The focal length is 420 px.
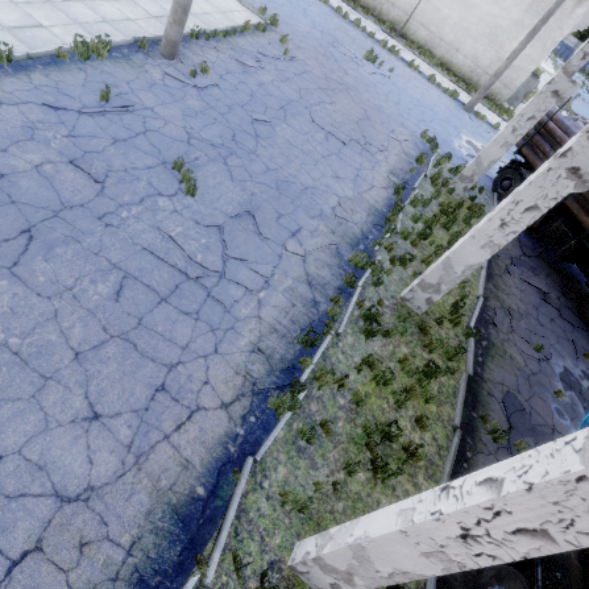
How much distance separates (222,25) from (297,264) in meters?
11.2

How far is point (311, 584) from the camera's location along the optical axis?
5765mm

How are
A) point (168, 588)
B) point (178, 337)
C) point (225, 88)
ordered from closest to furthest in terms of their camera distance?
point (168, 588)
point (178, 337)
point (225, 88)

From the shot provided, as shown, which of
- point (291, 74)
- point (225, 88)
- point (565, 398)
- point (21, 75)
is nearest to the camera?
point (21, 75)

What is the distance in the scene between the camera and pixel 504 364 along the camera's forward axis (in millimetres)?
10520

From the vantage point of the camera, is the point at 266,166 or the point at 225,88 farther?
the point at 225,88

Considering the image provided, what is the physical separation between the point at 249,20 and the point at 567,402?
16031 millimetres

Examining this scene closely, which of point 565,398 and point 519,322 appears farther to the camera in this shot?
point 519,322

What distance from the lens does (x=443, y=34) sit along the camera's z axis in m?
25.6

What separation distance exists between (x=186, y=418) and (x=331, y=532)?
2387 mm

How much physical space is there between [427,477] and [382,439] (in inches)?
40.2

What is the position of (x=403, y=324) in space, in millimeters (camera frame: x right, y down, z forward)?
(2438, 626, 9613)

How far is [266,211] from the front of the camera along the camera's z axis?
963 cm

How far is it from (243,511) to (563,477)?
416 cm

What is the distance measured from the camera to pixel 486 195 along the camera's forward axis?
653 inches

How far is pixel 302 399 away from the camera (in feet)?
23.9

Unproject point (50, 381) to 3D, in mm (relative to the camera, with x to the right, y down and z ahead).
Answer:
(-3175, 1100, 5613)

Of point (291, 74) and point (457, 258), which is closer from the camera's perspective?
point (457, 258)

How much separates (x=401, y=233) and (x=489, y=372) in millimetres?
4094

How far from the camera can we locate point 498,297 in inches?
484

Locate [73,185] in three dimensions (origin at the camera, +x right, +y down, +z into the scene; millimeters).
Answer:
(-4058, -2021, 7474)

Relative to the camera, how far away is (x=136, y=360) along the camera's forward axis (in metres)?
6.30

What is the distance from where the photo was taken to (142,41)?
36.2 ft
